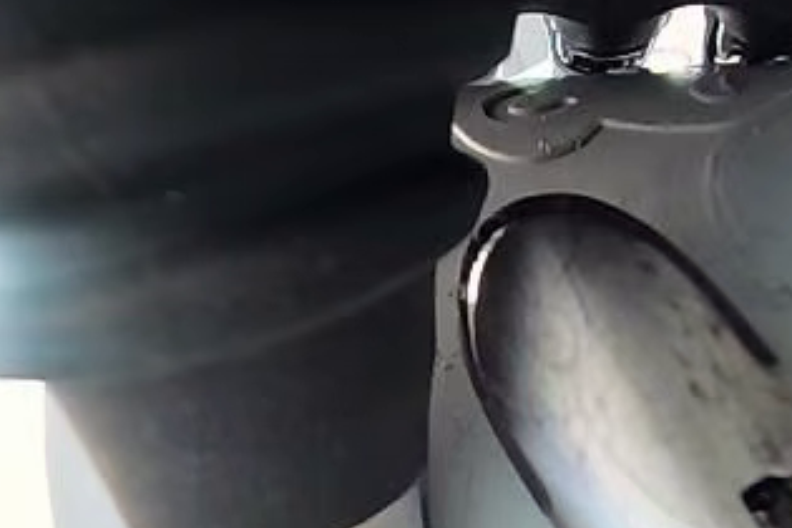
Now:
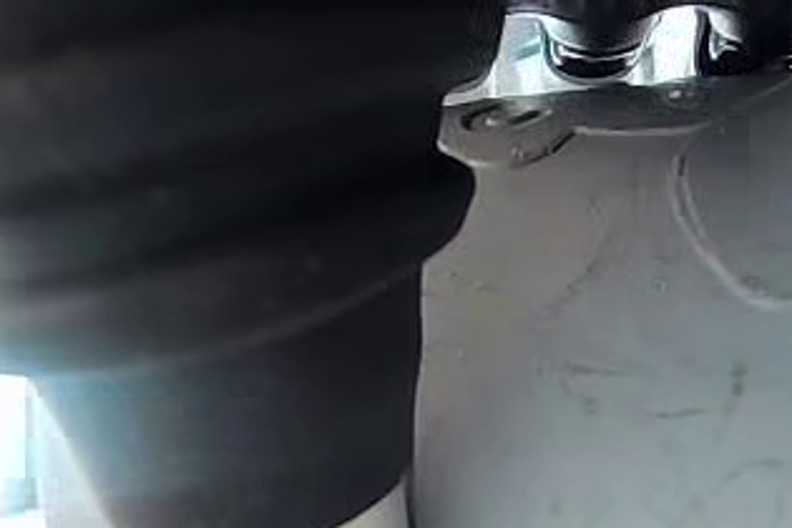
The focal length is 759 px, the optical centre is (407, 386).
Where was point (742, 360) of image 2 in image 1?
moved
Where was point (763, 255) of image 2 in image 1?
moved
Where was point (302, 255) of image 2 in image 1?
on the gripper
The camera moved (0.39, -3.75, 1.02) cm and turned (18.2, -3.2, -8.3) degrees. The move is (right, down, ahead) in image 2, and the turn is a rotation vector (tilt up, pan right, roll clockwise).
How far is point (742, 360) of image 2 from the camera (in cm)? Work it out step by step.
Same point in image 1: it moved, so can't triangulate
Depth by eye ≈ 7.4 cm
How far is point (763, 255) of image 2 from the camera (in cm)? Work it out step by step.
Same point in image 1: it moved, so can't triangulate
Depth by eye ≈ 7.6 cm
